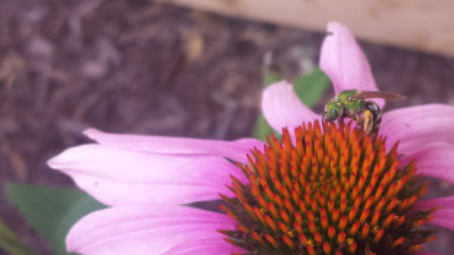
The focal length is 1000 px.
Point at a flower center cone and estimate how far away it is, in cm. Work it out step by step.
Location: (328, 216)
Opposite edges: (224, 197), (431, 238)
Apparent span = √((431 − 224)² + (238 − 197)²) = 211 px
Actual span ≈ 3.1 cm
Depth = focal length × actual span / apparent span = 1000 × 3.1 / 211 = 14.7 cm
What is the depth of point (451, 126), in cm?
16.3
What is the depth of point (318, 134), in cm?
15.5
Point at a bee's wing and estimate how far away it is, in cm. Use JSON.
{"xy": [379, 96], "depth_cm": 14.5}
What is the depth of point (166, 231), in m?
0.148
